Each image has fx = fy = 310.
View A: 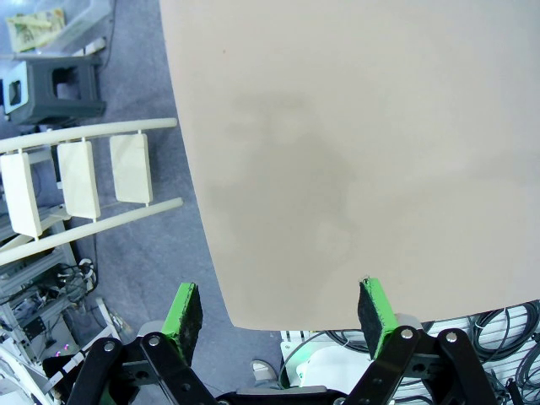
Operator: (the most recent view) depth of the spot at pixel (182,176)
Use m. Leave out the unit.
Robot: 1.32
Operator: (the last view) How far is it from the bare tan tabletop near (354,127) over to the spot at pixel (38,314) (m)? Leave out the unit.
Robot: 1.86
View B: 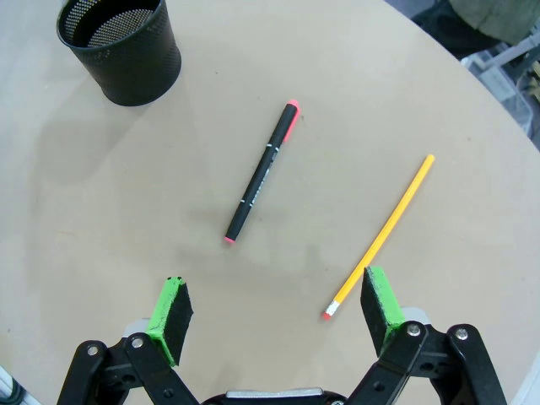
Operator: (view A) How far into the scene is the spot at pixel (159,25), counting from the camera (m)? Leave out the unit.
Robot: 1.13
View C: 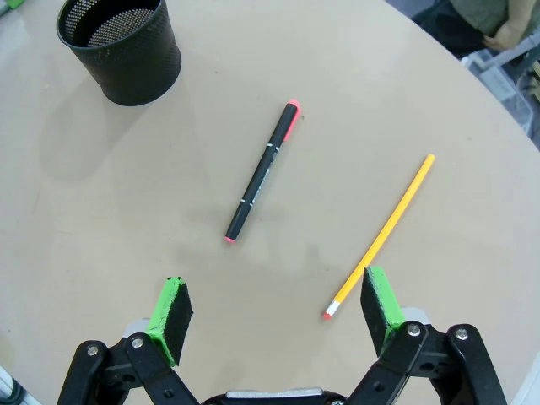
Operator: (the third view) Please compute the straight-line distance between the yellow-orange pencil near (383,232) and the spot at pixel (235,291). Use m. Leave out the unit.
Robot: 0.14
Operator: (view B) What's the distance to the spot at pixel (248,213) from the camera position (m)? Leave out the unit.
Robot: 0.25
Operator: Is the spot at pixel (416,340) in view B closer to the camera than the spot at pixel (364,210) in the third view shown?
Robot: yes
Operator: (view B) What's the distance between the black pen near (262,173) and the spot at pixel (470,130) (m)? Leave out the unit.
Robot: 0.25
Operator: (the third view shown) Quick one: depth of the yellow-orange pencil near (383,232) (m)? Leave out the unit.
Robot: 0.26
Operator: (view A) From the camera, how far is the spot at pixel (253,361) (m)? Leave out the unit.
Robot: 1.54
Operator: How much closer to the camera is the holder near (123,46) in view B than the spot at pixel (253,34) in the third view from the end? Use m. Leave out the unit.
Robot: 0.14
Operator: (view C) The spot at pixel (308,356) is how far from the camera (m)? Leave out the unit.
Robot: 0.24
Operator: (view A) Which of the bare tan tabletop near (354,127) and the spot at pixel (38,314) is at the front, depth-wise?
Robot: bare tan tabletop near (354,127)
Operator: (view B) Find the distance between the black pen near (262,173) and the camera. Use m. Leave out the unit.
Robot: 0.24
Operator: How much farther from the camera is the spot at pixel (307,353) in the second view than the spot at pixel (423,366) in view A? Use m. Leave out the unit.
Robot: 0.15
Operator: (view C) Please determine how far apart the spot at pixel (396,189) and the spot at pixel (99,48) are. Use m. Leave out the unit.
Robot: 0.27
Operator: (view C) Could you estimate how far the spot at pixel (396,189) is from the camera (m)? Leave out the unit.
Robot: 0.27
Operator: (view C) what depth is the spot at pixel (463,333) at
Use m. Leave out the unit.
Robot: 0.08
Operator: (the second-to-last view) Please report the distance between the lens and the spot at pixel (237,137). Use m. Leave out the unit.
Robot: 0.25
